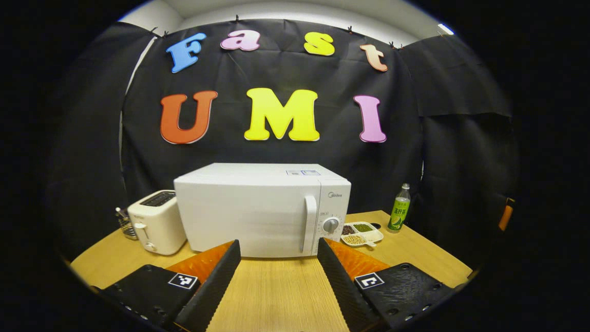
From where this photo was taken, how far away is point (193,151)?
About 64.1 centimeters.
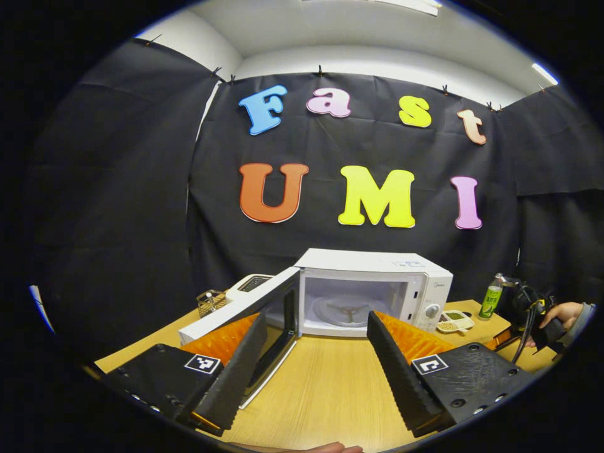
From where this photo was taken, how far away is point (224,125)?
About 86.0 centimeters.
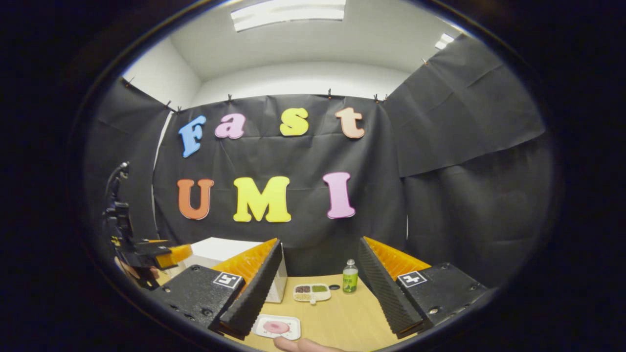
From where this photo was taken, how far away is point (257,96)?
About 98.8 centimeters.
